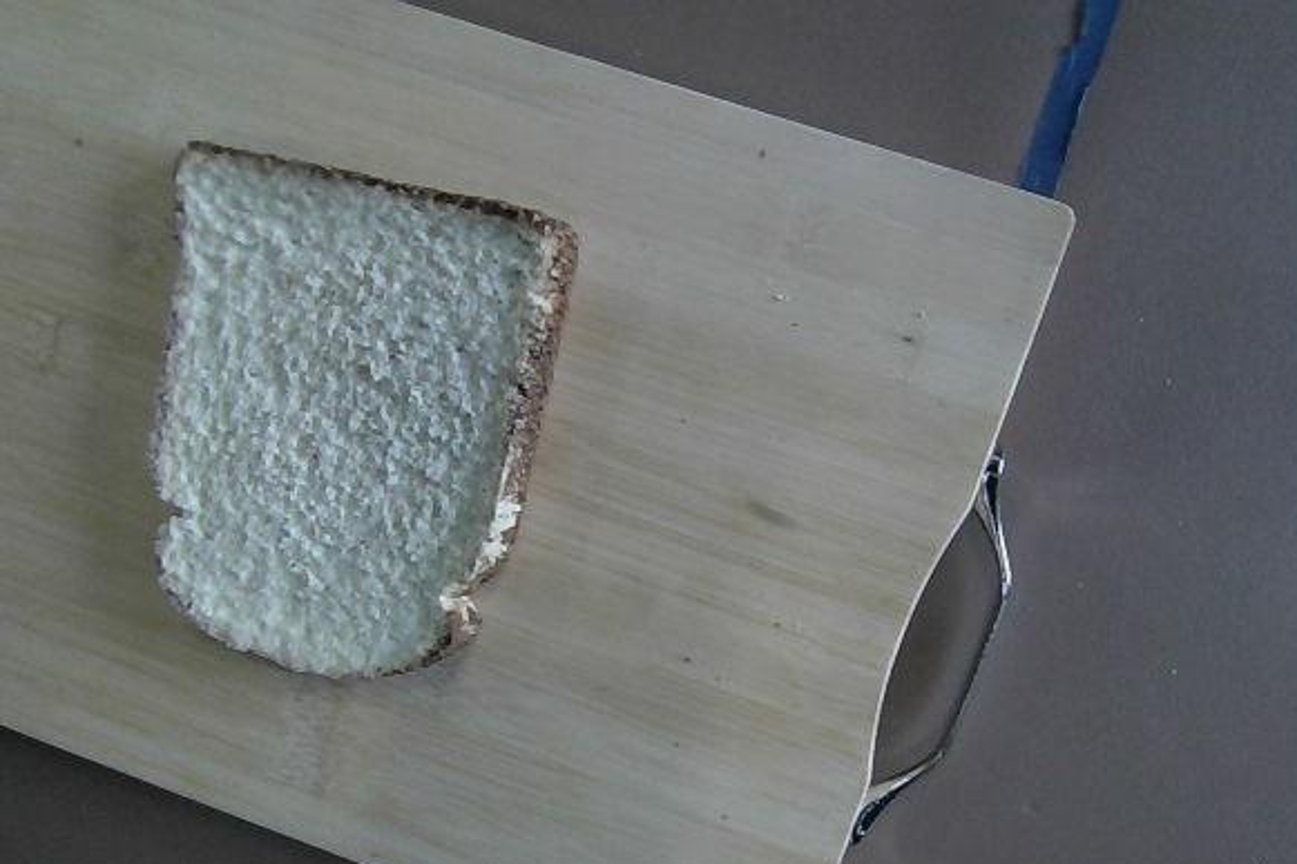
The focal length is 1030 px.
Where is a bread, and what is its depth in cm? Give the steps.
Location: (347, 414)
Edges: (284, 669), (383, 181)
Span in the image = sqrt((383 - 284)**2 + (669 - 181)**2) = 498 px
True span ~ 14.7 cm
Distance from the camera = focal length * true span / span in the image = 1030 * 14.7 / 498 = 30.4 cm
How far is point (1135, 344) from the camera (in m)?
0.282
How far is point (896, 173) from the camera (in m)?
0.276
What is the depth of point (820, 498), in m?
0.289
